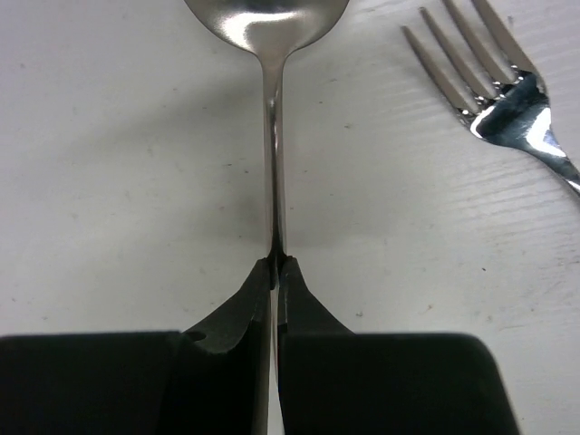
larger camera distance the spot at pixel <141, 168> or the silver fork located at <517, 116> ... The spot at pixel <141, 168>
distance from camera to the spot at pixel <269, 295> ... 4.1 in
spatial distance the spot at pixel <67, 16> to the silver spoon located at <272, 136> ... 3.4 in
